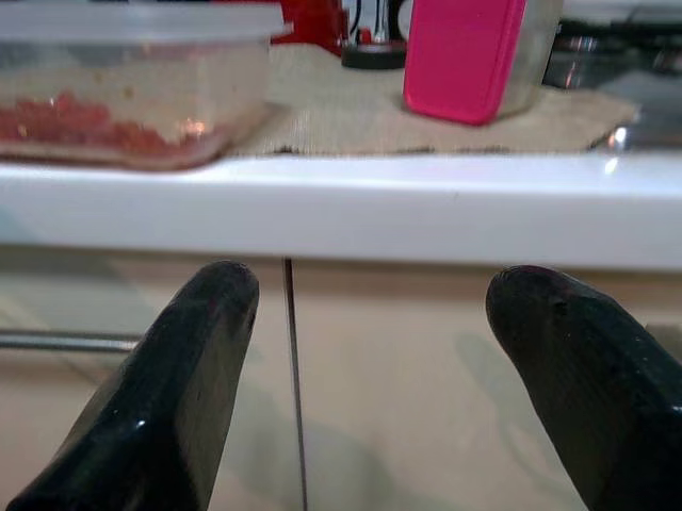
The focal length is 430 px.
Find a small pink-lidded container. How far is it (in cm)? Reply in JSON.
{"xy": [476, 52], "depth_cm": 23.4}
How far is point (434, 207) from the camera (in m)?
0.184
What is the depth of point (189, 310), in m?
0.074
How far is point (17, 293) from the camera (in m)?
0.236
